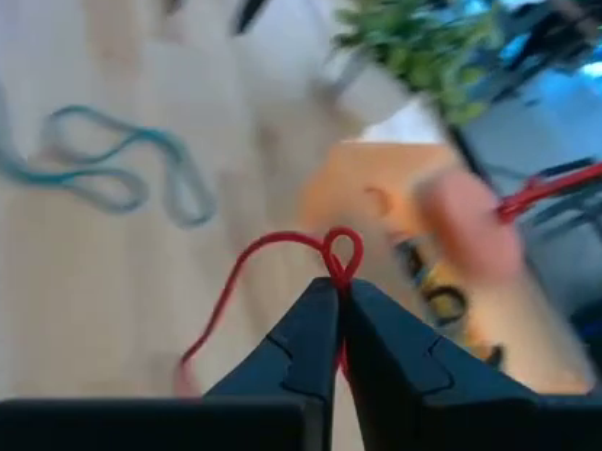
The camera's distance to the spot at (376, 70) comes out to 46.3 centimetres.
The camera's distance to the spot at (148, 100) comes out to 35.1 centimetres.
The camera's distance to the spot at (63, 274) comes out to 25.1 centimetres.
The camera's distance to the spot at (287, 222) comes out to 37.5 centimetres.
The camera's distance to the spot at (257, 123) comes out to 41.6 centimetres.
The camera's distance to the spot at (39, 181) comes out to 26.9 centimetres.
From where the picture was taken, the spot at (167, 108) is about 35.9 centimetres away.
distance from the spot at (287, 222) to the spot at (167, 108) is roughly 12.7 centimetres
